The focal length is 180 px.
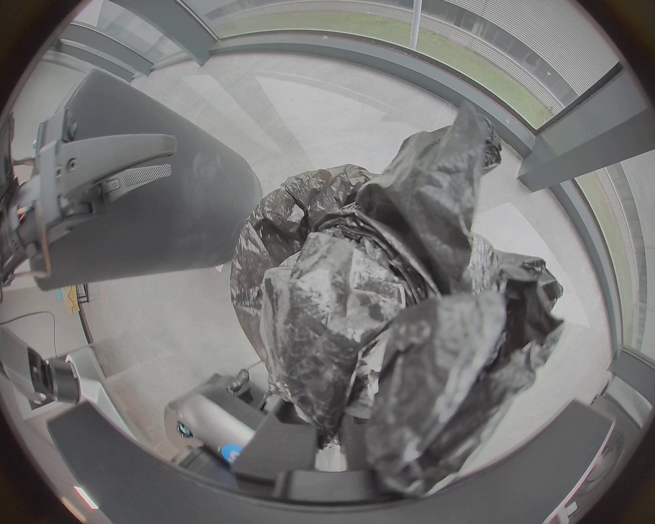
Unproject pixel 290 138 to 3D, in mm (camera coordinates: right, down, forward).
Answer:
(-97, -333, 415)

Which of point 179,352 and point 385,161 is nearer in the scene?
point 385,161

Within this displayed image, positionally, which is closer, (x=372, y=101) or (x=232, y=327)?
(x=372, y=101)

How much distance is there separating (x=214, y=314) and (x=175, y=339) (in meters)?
0.312

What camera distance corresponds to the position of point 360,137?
0.380 meters

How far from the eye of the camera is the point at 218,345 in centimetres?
49.6

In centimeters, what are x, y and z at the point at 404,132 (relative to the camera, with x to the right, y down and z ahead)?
(19.5, -32.2, 35.7)

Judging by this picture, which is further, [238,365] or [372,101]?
[238,365]

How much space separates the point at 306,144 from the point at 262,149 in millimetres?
134

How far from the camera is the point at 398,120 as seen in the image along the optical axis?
357mm

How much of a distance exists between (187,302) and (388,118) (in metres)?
0.845

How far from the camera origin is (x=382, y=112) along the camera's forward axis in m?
0.362

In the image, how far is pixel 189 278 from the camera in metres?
0.505

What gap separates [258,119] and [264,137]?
3.34 inches

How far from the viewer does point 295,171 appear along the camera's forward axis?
42.0cm

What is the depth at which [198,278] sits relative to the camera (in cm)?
49.5

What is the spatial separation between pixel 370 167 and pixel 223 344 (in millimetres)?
671

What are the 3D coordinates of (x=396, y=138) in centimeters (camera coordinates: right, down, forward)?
(17.2, -30.3, 36.3)

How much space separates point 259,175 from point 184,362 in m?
0.765

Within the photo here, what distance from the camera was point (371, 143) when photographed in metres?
0.376

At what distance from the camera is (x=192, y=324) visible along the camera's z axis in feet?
1.700
